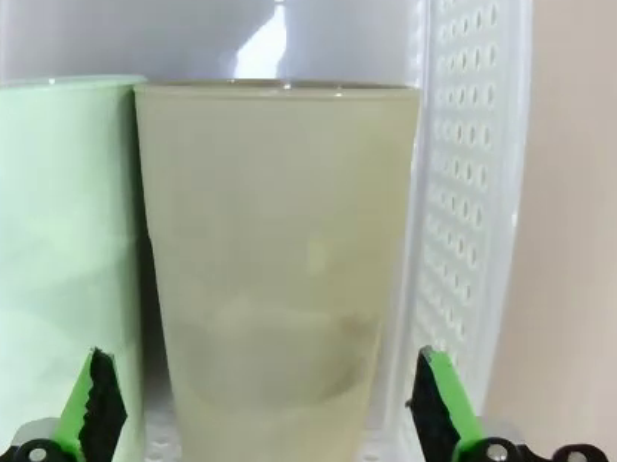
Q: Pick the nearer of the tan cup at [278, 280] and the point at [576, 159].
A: the tan cup at [278, 280]
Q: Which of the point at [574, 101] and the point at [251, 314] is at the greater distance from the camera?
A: the point at [574, 101]
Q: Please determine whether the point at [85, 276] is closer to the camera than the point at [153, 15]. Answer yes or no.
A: yes
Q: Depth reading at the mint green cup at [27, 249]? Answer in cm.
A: 14.1 centimeters
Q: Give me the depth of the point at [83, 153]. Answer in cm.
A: 13.9 centimeters
